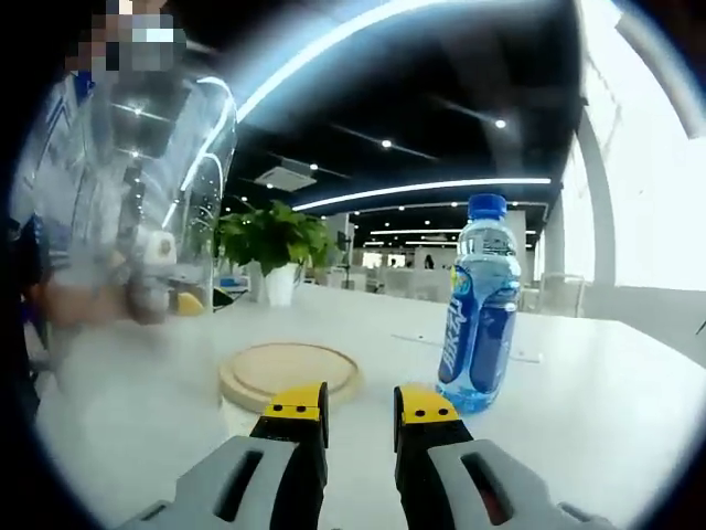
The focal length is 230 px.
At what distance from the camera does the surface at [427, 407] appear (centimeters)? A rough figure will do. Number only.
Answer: 8
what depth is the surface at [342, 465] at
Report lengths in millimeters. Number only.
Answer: 111
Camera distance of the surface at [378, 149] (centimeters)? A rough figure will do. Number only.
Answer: 321
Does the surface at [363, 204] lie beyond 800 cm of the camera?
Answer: No
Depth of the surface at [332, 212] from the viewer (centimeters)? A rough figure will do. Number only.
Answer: 521
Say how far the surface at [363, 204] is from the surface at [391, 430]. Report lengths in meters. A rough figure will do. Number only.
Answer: 5.08
